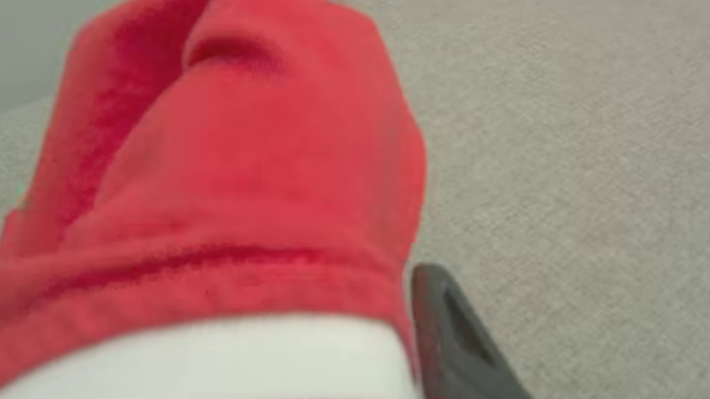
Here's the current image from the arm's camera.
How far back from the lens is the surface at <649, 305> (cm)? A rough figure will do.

21 cm

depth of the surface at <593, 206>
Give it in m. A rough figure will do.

0.24 m

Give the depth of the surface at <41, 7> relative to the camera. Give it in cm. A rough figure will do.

52 cm

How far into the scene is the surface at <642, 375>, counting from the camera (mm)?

185 mm

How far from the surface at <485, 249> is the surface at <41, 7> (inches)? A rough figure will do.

19 in

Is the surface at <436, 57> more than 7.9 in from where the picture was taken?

yes

